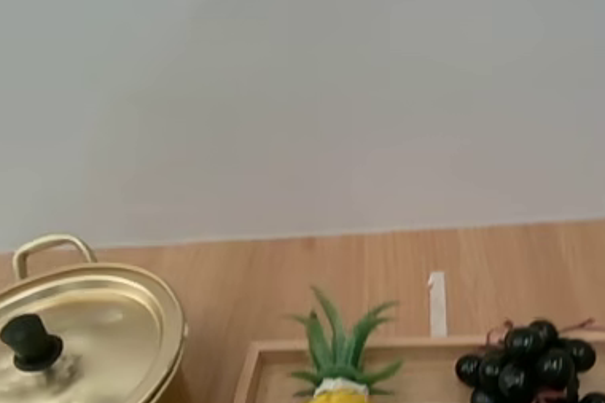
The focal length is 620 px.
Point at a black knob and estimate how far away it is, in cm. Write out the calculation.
Pixel: (37, 348)
Endpoints: (7, 322), (51, 366)
Size in pixels = √((51 − 7)² + (366 − 322)²) = 62 px
Real size ≈ 3.5 cm
Depth = focal length × real size / size in pixels = 620 × 3.5 / 62 = 35.0 cm
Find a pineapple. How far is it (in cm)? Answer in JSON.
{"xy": [343, 386], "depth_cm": 34.9}
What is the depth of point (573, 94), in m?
0.460
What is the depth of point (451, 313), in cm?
46.7
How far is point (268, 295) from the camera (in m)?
0.502
